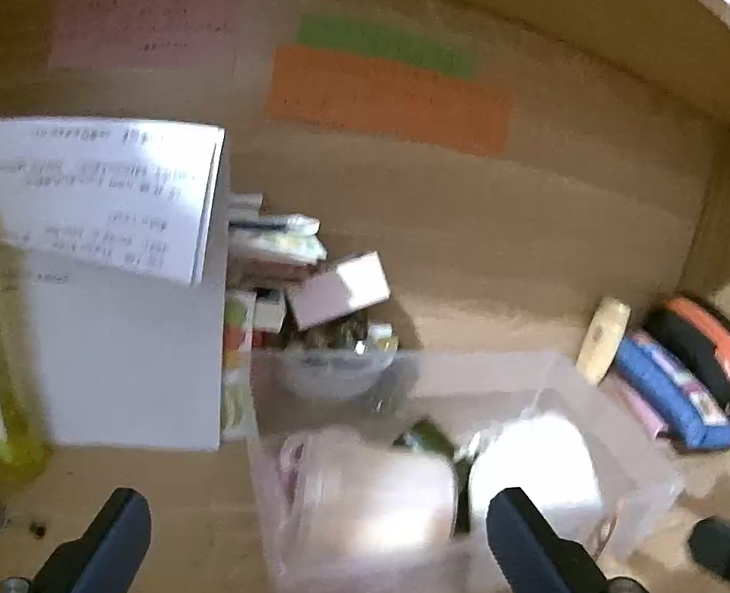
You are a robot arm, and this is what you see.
At what distance from the camera does the spot at (537, 559) appear?
[A] 16 centimeters
[B] 8 centimeters
[B] 8 centimeters
Guess how far the spot at (158, 112) is from the lens.
[A] 12 centimeters
[B] 32 centimeters
[C] 20 centimeters
[D] 51 centimeters
[B] 32 centimeters
Range to the spot at (578, 380)?
[A] 56 centimeters
[B] 34 centimeters
[B] 34 centimeters
